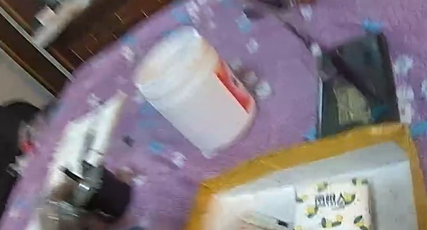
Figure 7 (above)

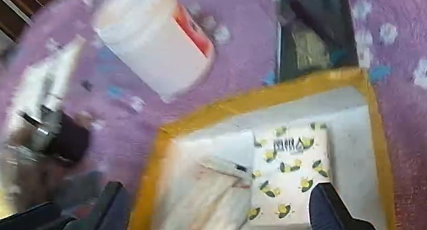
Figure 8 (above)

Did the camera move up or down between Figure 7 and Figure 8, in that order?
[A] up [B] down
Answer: B
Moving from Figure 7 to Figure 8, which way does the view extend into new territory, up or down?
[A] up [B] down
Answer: B
